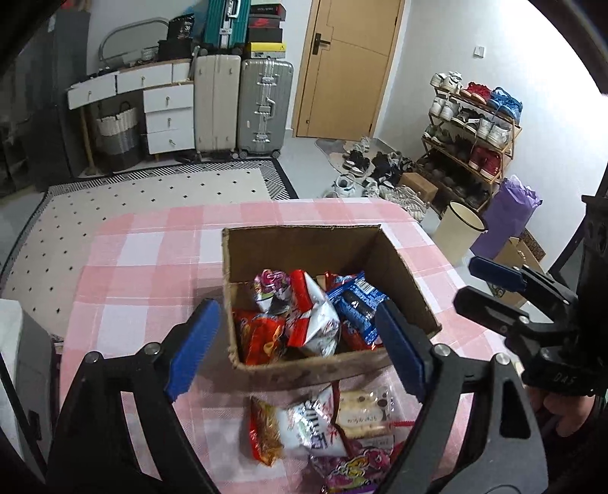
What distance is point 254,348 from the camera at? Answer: approx. 24.3cm
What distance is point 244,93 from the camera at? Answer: approx. 149.1cm
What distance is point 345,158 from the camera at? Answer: approx. 230.3cm
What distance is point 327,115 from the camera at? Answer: approx. 246.2cm
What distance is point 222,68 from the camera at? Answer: approx. 130.1cm
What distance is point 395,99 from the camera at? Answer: approx. 244.1cm
